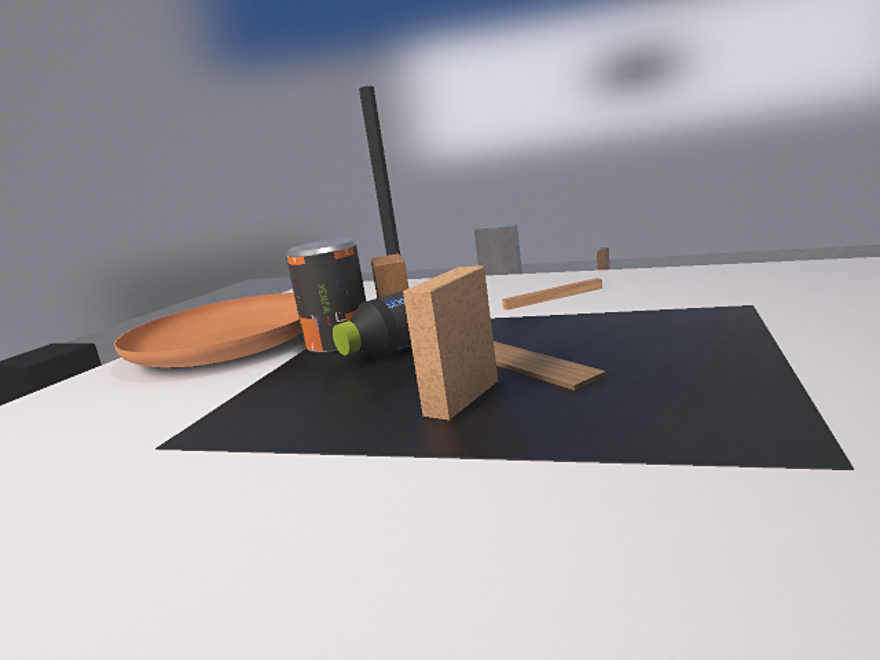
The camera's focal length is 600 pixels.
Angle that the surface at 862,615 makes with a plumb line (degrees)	90 deg
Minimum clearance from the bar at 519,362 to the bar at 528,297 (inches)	4.6 inches
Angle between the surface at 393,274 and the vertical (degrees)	0 deg
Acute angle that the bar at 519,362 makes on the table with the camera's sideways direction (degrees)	56 deg
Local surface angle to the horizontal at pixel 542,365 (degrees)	0 deg
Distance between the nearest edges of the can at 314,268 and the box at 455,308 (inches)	6.9 inches
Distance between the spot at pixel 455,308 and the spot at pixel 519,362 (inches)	4.3 inches
